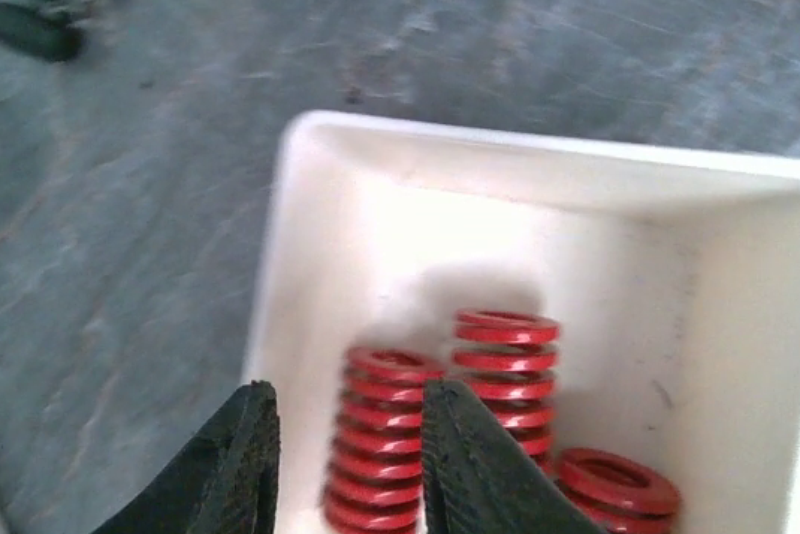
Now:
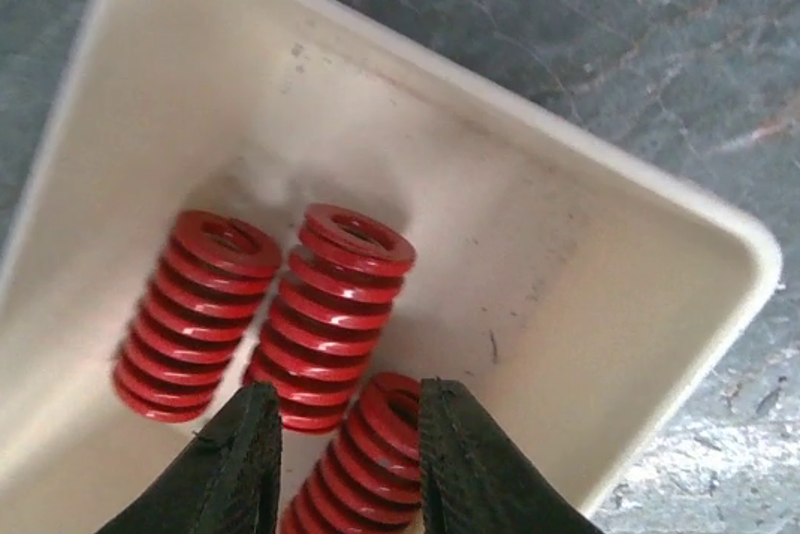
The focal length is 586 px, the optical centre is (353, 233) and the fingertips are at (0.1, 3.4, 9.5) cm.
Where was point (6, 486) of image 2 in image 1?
out of view
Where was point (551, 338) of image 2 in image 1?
[710, 365]
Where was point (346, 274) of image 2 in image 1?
[503, 352]
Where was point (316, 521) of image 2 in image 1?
out of view
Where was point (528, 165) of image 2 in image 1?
[626, 223]
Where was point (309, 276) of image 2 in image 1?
[473, 364]
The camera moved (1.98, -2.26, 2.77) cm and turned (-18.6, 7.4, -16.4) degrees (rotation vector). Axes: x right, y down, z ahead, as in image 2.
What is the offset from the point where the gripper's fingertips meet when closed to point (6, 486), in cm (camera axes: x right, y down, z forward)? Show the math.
In image 1: out of view, so can't triangulate
Depth ≈ 13.8 cm
Right of the camera ≈ -8.3 cm
Down from the camera ≈ 6.1 cm
From the fingertips = (right, down, depth) - fingertips = (-8.3, 6.1, 13.8) - (0.1, 3.4, 9.5) = (-8.4, 2.7, 4.3) cm
If I closed now, would that point be between the fingertips? no
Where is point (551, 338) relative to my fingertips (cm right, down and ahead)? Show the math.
In image 1: (710, 365)
Lens distortion: small
With the camera's turn undone = (710, 365) rotated by (18.6, -7.4, 16.4) degrees = (582, 248)
Parallax in y = 248 - 338 = -90 px
Pixels from centre = 248 - 233 = 15 px
Depth = (focal length × move down - pixels from centre × move ahead) / parallax = (586 × (-2.26) - 15 × 2.77) / (-90) = (-1324.36 - 41.55) / (-90) = -1365.91 / (-90) = 15.2 cm
Right of the camera = (x - centre x) × depth / focal length = (551 - 353) × 15.2 / 586 = 5.1 cm
Down from the camera = (y - centre y) × depth / focal length = (338 - 233) × 15.2 / 586 = 2.7 cm
From the fingertips = (right, down, depth) - fingertips = (5.1, 2.7, 15.2) - (0.1, 3.4, 9.5) = (5.0, -0.7, 5.7) cm
If I closed now, would that point be between the fingertips? no
